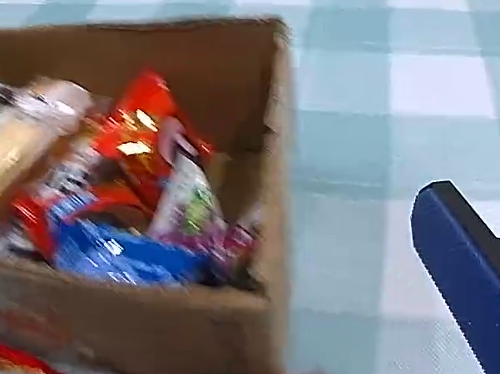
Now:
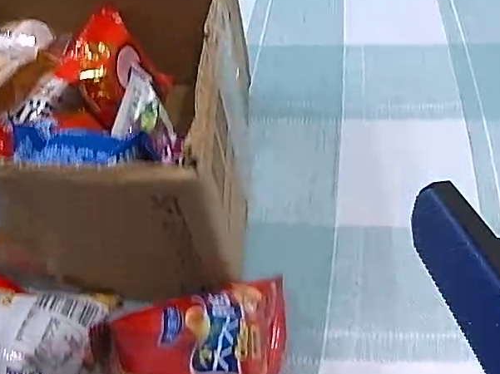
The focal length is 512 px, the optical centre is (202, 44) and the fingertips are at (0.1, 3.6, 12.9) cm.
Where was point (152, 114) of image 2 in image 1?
[200, 201]
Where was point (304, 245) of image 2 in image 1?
[348, 336]
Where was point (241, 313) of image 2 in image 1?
out of view
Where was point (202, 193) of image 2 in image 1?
[264, 316]
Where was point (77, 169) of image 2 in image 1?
[132, 288]
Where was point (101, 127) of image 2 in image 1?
[144, 206]
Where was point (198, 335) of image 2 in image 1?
out of view
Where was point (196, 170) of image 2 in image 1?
[263, 299]
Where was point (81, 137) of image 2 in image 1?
[133, 244]
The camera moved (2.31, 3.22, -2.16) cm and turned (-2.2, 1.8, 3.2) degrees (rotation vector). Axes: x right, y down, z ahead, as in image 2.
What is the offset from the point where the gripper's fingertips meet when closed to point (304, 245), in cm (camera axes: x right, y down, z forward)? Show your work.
Match in image 1: (348, 336)
Lens distortion: too large to triangulate
Depth by eye ≈ 27.1 cm
Right of the camera ≈ 5.8 cm
Down from the camera ≈ 11.5 cm
Offset = (right, down, depth) − fingertips = (5.8, 11.5, 27.1) − (0.1, 3.6, 12.9) = (5.7, 7.9, 14.2) cm
Between the fingers? no
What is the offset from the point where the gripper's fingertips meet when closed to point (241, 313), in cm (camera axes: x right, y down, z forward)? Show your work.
Match in image 1: out of view, so can't triangulate
Depth by eye ≈ 20.3 cm
Right of the camera ≈ 1.7 cm
Down from the camera ≈ 11.9 cm
Offset = (right, down, depth) − fingertips = (1.7, 11.9, 20.3) − (0.1, 3.6, 12.9) = (1.6, 8.3, 7.4) cm
Between the fingers? no
